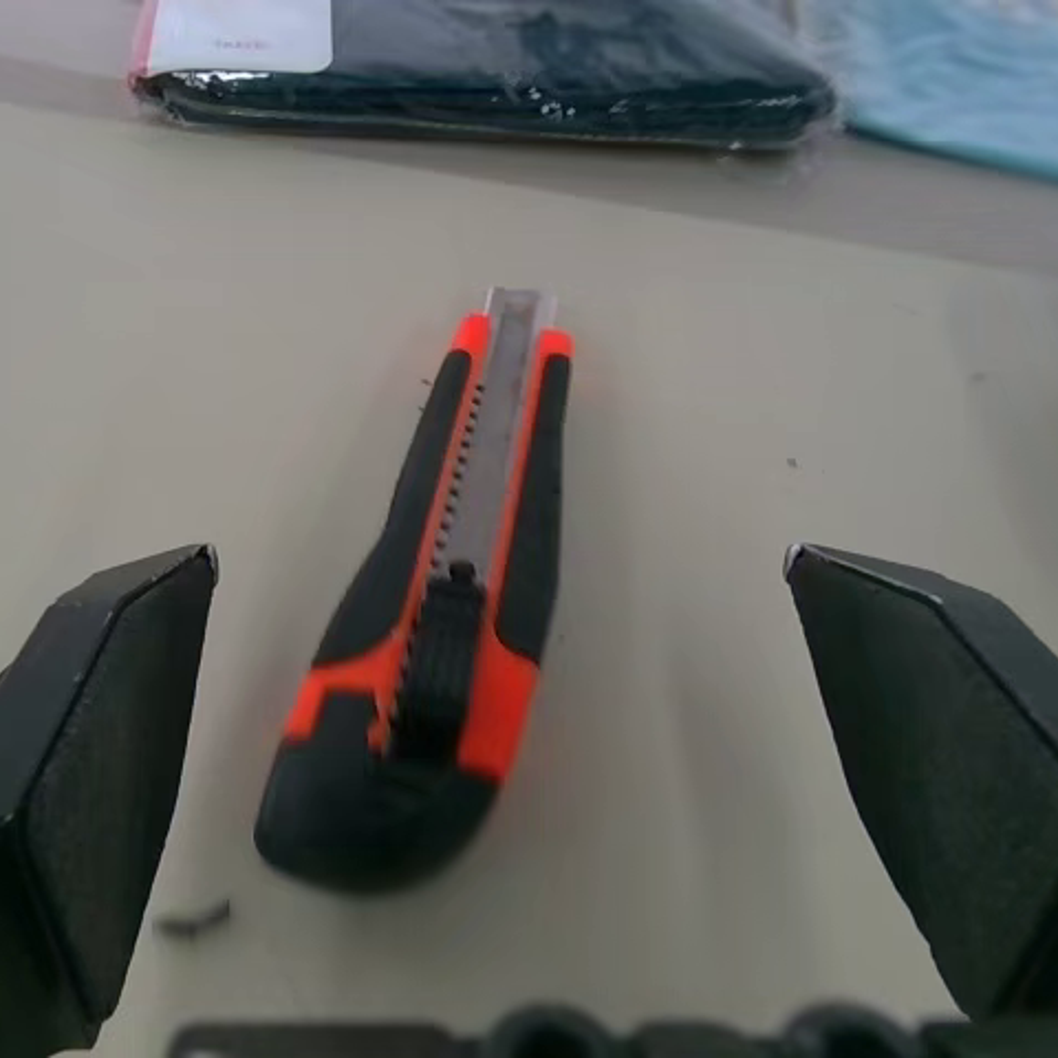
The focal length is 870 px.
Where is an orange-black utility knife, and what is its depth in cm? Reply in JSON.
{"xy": [397, 750], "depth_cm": 13.8}
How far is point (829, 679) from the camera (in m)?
0.094
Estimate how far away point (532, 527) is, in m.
0.173
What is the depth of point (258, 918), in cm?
13.3
